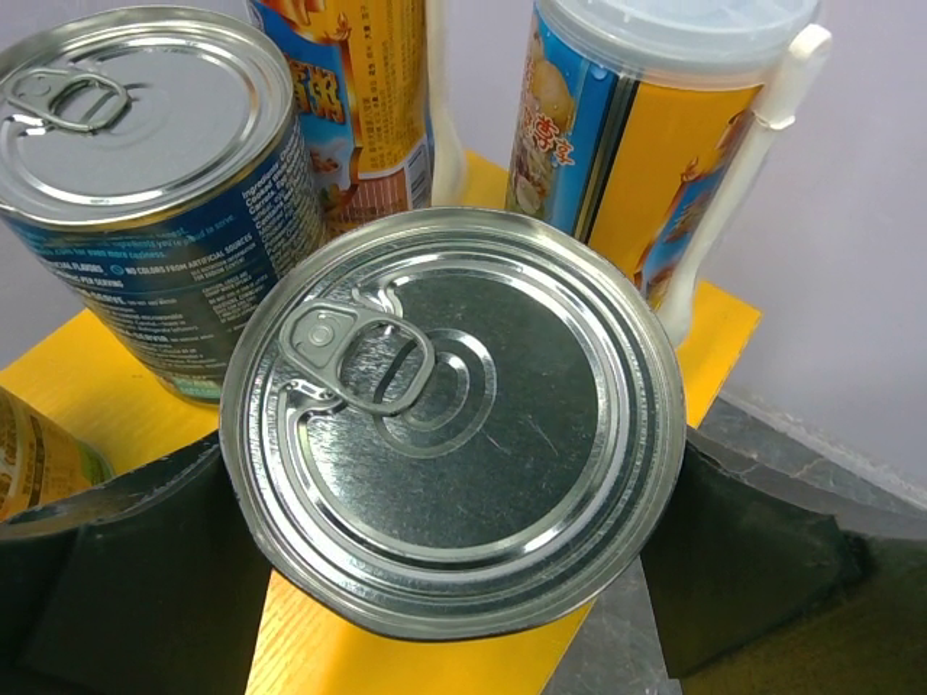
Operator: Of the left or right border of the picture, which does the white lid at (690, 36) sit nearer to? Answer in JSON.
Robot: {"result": "right"}
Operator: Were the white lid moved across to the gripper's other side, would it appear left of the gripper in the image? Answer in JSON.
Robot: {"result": "yes"}
